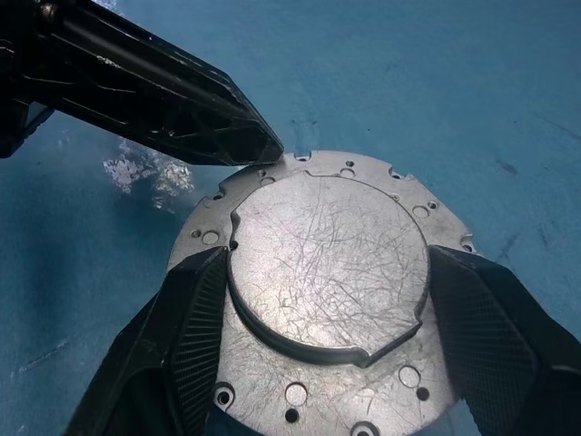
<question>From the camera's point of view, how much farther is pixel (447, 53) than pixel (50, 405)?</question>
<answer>5.2 in</answer>
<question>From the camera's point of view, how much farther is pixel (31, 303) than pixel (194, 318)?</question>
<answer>2.2 in</answer>
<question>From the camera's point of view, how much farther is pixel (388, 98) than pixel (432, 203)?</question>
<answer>3.6 in</answer>
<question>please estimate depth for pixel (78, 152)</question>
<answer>6.5 in</answer>
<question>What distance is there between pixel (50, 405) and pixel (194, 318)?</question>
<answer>3.1 in</answer>
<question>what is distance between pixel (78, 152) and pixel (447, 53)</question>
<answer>9.3 in</answer>
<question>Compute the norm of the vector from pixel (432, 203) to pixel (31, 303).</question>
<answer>5.7 in</answer>
